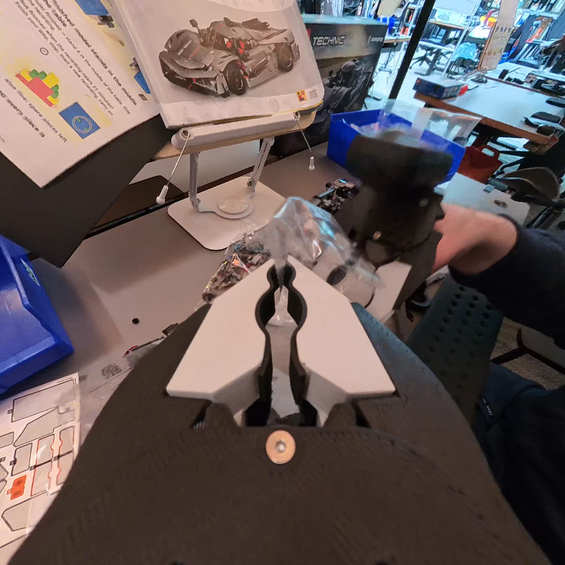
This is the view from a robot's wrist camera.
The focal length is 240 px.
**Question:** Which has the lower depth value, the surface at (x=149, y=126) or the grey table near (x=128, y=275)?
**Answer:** the surface at (x=149, y=126)

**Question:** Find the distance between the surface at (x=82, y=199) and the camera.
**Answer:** about 28.0 cm

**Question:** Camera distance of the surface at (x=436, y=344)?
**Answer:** about 33.4 cm

